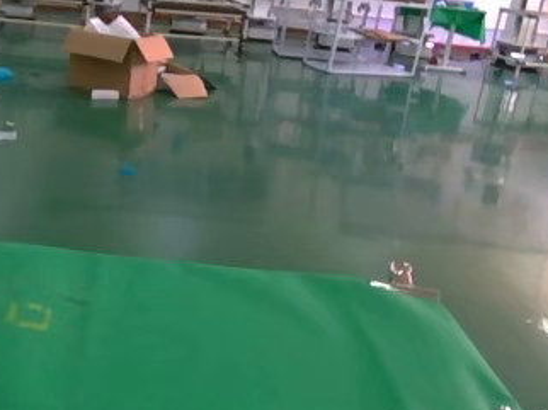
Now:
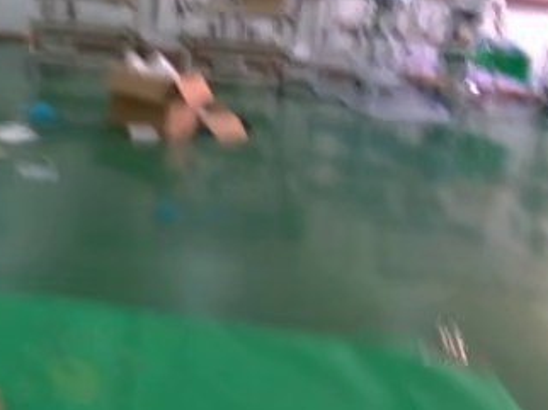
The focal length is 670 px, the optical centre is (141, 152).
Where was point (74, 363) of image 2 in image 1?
[33, 303]
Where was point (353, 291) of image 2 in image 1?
[313, 243]
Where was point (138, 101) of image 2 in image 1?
[98, 62]
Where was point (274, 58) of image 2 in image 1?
[234, 18]
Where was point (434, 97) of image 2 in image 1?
[391, 54]
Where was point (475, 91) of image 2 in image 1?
[431, 47]
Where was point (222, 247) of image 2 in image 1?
[184, 204]
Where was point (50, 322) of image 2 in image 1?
[8, 266]
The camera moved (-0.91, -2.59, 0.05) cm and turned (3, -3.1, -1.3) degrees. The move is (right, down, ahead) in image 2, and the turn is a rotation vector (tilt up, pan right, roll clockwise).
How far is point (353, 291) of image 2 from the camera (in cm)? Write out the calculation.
In image 1: (313, 243)
Lens distortion: small
With the camera's turn undone = (313, 243) rotated by (-3, 3.1, 1.3) degrees = (351, 285)
Disparity in y = 285 - 291 = -6 px, too small to triangulate
Depth ~ 266.6 cm
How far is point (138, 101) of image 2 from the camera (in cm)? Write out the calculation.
In image 1: (98, 62)
Lens distortion: small
With the camera's turn undone = (98, 62) rotated by (-3, 3.1, 1.3) degrees = (136, 97)
Disparity in y = 97 - 101 = -4 px, too small to triangulate
Depth ~ 456.9 cm
